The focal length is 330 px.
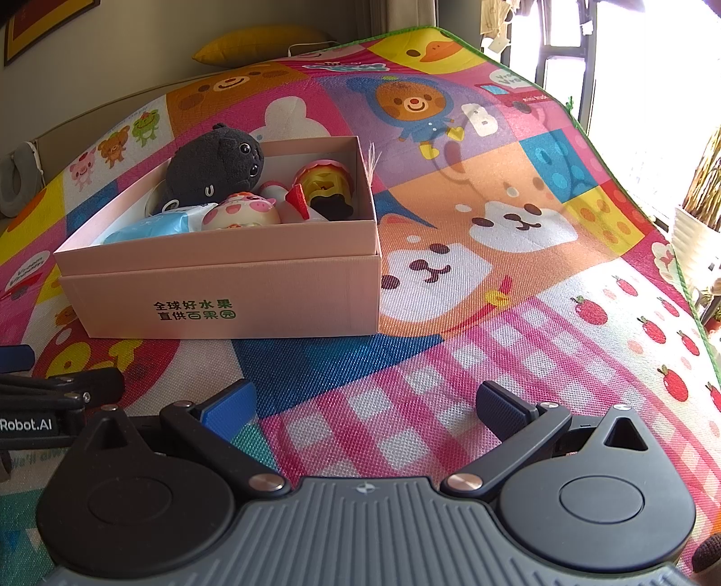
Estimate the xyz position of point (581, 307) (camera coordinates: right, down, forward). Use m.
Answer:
(0.159, 0.002, 0.212)

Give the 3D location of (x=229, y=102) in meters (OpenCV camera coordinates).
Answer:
(-0.174, -0.258, 0.347)

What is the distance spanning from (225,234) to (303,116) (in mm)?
276

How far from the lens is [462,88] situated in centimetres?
38.0

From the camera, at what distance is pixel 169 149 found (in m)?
0.337

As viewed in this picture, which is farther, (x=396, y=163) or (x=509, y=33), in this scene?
(x=509, y=33)

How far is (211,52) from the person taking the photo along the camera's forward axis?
70.4 centimetres

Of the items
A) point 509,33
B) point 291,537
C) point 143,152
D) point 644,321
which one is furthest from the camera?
point 509,33

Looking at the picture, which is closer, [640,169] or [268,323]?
[268,323]

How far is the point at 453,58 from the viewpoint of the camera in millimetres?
470

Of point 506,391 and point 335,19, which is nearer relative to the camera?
point 506,391

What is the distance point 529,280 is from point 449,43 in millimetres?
532

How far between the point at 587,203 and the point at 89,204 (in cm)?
65.2

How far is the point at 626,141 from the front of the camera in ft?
5.240

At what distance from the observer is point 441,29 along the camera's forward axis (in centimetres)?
47.9

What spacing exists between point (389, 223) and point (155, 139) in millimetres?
330

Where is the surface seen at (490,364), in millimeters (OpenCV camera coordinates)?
(68, 32, 171)

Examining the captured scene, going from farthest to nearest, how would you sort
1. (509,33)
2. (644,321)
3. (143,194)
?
(509,33) → (143,194) → (644,321)

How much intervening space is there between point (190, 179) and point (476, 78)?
1.472 ft

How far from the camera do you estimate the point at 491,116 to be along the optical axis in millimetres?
360

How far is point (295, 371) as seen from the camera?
0.169 metres

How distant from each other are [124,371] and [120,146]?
0.364m

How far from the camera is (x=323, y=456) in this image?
13.3 centimetres
